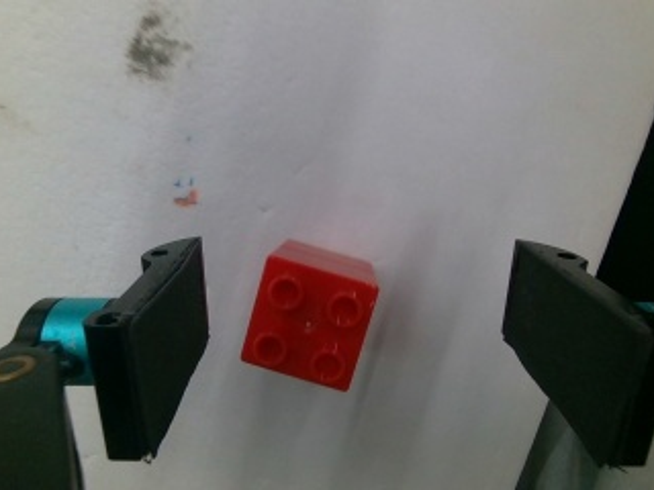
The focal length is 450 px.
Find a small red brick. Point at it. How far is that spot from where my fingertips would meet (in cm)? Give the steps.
Where the fingertips would meet: pixel (350, 274), depth ≈ 11.4 cm
Small red brick: pixel (311, 313), depth ≈ 11.8 cm
Forward = object depth − fingertip depth = 11.8 − 11.4 = 0.4 cm
Right of the fingertips ≈ -1.0 cm
Down from the fingertips ≈ 1.1 cm
Straight-line distance = √(forward² + right² + down²) = √(0.4² + (-1.0)² + 1.1²) = 1.5 cm
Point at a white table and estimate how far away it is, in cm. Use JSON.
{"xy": [391, 123], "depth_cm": 14.6}
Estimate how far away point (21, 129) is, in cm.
15.9
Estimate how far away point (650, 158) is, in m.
0.14
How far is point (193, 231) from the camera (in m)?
0.16
